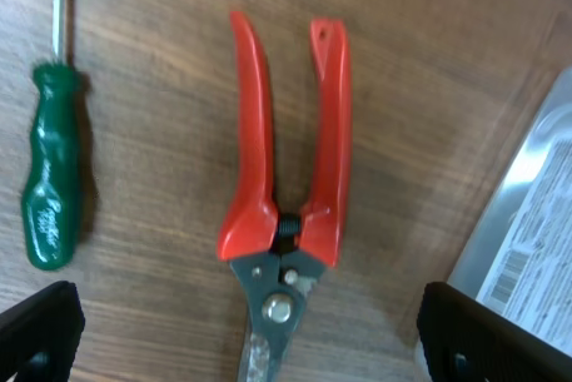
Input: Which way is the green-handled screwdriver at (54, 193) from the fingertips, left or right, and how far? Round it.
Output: 7 cm left, more or less.
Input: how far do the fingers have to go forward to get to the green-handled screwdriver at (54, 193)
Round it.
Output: 5 cm from the fingertips.
